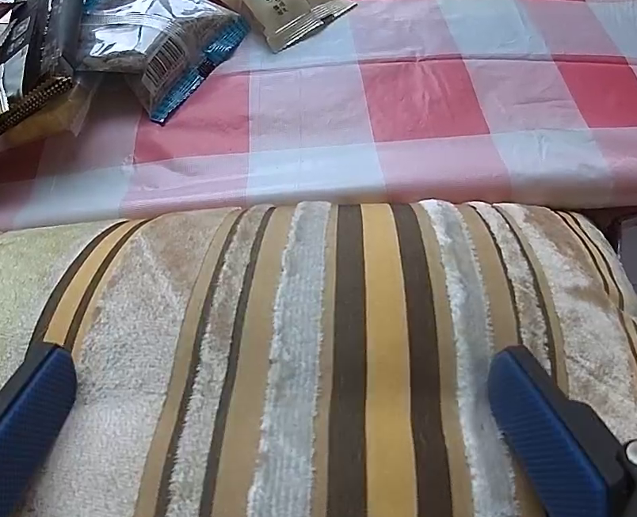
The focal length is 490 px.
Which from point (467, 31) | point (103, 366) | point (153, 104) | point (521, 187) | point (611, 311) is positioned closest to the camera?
point (103, 366)

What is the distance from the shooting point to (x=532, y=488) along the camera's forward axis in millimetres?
89

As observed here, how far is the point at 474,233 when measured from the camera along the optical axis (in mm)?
149

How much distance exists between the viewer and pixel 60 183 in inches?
8.37

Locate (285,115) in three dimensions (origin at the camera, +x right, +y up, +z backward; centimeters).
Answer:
(-1.5, 6.8, -22.3)

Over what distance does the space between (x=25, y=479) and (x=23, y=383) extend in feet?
0.069

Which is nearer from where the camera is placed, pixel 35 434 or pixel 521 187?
pixel 35 434

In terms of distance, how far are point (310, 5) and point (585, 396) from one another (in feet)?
0.772

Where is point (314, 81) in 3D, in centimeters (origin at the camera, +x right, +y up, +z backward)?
(-0.1, 8.8, -23.2)

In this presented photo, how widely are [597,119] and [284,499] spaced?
230 mm

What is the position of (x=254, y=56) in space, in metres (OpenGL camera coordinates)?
(-0.033, 0.107, -0.242)

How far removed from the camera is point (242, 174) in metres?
0.208

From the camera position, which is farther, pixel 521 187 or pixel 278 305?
pixel 521 187

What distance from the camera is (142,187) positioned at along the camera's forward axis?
0.206 metres

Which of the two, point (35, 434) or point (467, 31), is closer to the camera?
point (35, 434)

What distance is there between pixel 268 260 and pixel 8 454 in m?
0.082

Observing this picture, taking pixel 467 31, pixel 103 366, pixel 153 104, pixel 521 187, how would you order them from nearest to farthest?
1. pixel 103 366
2. pixel 521 187
3. pixel 153 104
4. pixel 467 31

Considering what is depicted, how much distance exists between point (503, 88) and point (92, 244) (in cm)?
20.4

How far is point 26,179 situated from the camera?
0.216 meters

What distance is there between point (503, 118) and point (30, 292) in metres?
0.212

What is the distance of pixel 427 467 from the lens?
0.093 m

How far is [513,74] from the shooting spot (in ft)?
0.757

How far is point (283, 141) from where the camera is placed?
0.217m
